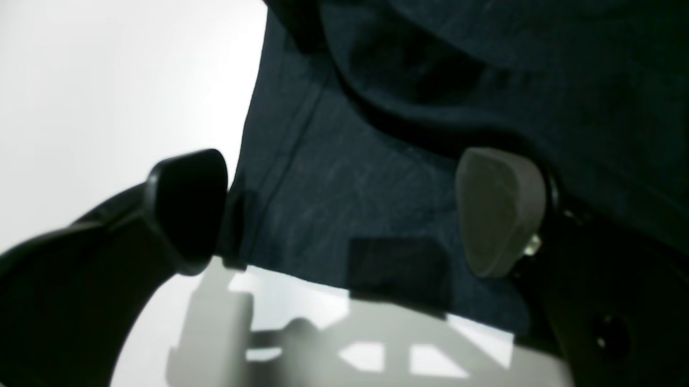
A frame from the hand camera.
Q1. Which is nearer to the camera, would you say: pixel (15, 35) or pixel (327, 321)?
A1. Pixel (327, 321).

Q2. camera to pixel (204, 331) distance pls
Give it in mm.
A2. Roughly 121 millimetres.

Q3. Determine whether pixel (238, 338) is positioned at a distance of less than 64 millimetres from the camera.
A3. No.

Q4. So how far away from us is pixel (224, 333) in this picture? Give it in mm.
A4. Roughly 119 millimetres.

